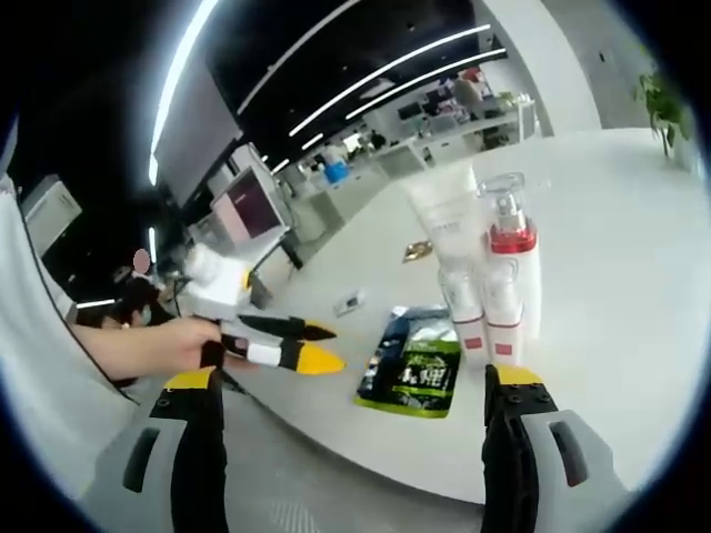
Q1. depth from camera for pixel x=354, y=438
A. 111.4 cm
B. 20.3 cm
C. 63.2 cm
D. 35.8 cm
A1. B.

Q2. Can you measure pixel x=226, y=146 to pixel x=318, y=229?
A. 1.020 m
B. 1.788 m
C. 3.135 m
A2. C.

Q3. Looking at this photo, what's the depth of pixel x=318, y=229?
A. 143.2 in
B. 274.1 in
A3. A.

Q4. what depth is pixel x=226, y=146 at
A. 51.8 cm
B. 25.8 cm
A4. A.

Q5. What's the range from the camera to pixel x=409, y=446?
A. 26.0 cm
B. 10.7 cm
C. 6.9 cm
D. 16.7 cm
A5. D.

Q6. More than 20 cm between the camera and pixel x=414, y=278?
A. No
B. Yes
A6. B.

